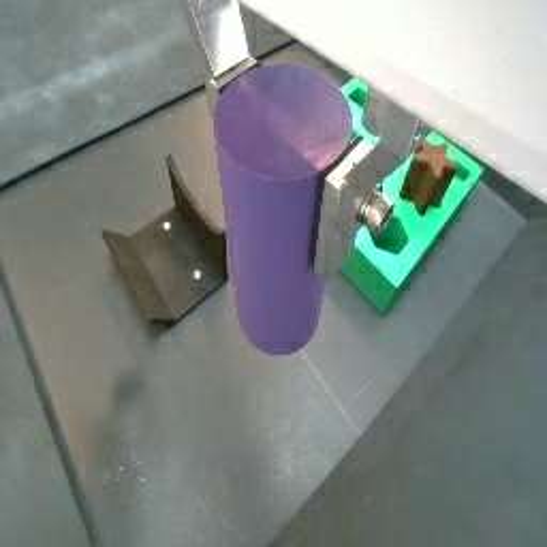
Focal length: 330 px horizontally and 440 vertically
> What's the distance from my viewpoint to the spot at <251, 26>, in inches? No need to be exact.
About 25 inches from the camera.
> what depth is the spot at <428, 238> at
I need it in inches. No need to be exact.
Approximately 16 inches.
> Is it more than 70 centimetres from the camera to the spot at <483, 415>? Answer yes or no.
No.
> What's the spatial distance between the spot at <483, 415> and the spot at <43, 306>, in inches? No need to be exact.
approx 19 inches
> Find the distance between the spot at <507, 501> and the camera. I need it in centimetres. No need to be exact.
The camera is 23 centimetres from the spot at <507, 501>.
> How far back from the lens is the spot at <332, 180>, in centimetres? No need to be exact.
About 10 centimetres.
